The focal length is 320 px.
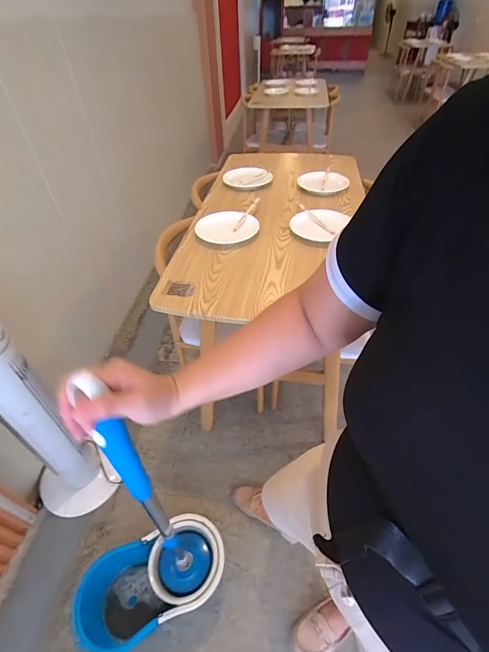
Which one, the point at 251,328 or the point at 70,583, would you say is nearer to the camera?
the point at 251,328

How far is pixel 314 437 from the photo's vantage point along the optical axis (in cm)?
119.2

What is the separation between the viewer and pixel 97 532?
105.4 cm

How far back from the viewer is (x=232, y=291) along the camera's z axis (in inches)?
31.30

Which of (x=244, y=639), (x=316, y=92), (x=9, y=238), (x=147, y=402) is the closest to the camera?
(x=147, y=402)

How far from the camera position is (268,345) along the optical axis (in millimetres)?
369

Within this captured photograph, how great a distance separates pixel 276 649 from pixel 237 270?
1.037 m

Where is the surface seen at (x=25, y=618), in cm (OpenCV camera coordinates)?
(-65.4, 87.4, 96.9)

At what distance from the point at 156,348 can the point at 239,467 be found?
0.685m

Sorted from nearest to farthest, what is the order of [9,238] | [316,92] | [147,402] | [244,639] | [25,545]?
[147,402], [244,639], [25,545], [9,238], [316,92]

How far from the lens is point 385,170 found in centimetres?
25.5

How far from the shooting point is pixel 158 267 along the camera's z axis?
3.419 feet

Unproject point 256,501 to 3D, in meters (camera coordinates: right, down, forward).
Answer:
(0.039, 0.577, 1.053)

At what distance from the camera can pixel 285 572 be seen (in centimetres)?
96.7

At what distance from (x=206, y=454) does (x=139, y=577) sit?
460 mm

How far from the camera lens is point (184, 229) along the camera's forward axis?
3.545ft

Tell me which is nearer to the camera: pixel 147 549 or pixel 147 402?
pixel 147 402

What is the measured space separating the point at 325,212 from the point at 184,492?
106.2 cm

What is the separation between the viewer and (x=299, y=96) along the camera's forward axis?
2.085 meters

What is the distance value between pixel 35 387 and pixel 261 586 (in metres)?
0.850

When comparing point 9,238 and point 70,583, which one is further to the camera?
point 9,238

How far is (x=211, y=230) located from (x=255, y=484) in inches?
33.84

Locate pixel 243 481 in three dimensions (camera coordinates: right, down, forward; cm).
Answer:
(-0.2, 54.6, 113.0)
